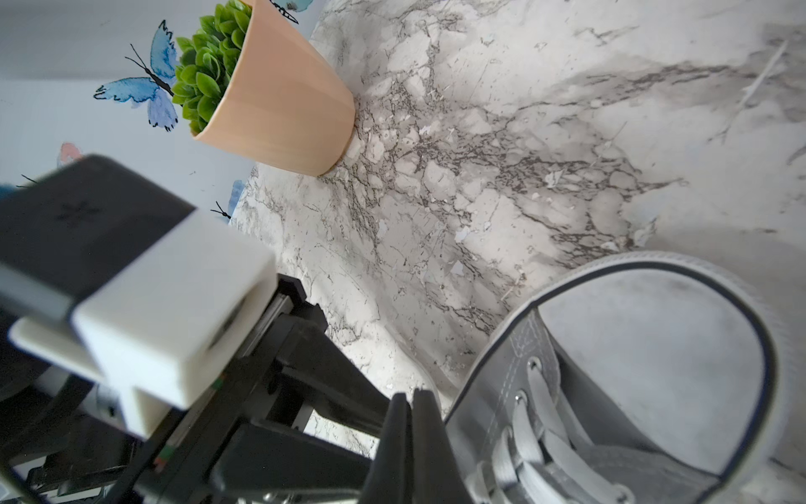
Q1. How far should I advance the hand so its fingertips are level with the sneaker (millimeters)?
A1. Approx. 5 millimetres.

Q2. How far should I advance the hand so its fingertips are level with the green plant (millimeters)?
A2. Approx. 234 millimetres.

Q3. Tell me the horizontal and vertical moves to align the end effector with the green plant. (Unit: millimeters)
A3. Left: 175 millimetres / up: 125 millimetres.

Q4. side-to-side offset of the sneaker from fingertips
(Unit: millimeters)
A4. Right: 76 millimetres.

